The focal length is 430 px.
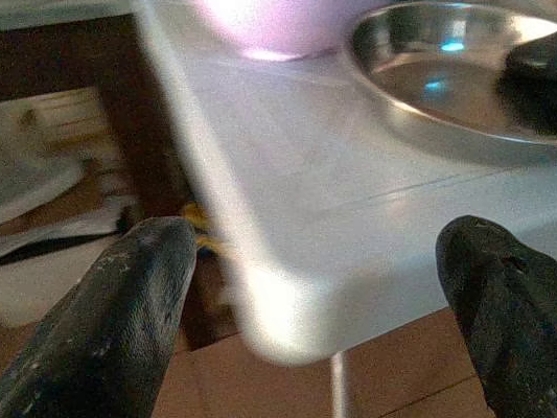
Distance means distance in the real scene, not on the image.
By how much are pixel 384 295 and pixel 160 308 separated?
8.7 cm

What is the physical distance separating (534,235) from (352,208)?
7.1 cm

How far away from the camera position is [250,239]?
6.36 inches

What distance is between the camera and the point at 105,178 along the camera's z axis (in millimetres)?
913

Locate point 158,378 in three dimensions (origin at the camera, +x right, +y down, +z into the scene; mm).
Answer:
(-23, 32, 80)

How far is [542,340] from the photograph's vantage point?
63 millimetres

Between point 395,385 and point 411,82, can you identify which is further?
point 395,385

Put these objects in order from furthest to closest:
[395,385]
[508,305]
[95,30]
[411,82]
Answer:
[395,385] > [95,30] > [411,82] > [508,305]

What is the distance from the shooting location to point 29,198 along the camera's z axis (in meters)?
0.851

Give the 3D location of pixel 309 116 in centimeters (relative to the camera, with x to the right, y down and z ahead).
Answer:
(1.7, -4.8, 22.4)

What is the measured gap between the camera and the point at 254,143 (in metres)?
0.208

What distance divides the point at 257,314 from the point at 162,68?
203mm

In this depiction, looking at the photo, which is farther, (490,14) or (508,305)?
(490,14)

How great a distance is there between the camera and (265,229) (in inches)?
6.46

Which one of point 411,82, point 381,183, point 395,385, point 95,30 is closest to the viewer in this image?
point 381,183

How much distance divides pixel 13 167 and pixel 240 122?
2.844 feet

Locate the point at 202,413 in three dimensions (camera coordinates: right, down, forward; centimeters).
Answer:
(-14.3, 38.5, 79.5)

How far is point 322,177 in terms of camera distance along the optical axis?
186 mm

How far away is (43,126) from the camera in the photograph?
95.5 cm

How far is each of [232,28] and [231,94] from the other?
3.5 centimetres

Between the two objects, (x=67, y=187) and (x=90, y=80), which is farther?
(x=67, y=187)

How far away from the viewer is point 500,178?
0.179 meters

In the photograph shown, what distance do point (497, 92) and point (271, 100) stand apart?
0.412 ft
